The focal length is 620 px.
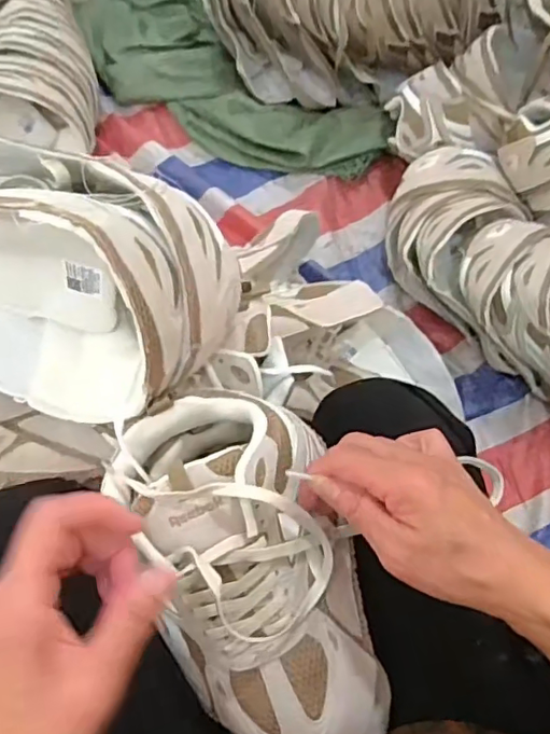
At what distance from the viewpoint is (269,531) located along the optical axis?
0.361m

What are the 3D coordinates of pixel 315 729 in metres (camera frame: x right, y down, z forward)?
(0.025, 0.217, 0.353)

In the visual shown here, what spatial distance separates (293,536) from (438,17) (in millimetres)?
794

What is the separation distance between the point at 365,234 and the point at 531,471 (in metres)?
0.415

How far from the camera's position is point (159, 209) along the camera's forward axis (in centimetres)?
35.0

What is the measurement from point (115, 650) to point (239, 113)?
87.7 centimetres

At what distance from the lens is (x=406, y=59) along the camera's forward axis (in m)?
0.938

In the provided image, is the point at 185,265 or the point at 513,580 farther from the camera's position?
the point at 185,265

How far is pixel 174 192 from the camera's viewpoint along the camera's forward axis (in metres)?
0.368

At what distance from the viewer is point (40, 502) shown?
26.8cm

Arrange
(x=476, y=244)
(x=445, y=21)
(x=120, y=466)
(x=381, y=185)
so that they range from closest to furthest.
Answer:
(x=120, y=466), (x=476, y=244), (x=445, y=21), (x=381, y=185)

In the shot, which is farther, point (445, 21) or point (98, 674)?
point (445, 21)

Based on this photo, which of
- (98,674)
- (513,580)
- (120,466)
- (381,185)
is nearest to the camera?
(98,674)

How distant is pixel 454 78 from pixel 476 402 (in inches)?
17.11

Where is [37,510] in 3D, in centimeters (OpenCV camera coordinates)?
(-10.3, 6.3, 26.6)

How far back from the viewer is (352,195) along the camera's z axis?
983mm

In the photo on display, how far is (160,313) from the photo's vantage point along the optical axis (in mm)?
343

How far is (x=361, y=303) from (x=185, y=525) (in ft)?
1.068

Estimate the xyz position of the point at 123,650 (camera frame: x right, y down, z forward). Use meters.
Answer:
(-0.064, 0.121, 0.255)

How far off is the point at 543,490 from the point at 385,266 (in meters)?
0.385

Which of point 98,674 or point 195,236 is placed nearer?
point 98,674

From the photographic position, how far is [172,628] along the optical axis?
38.8 centimetres

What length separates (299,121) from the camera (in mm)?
987
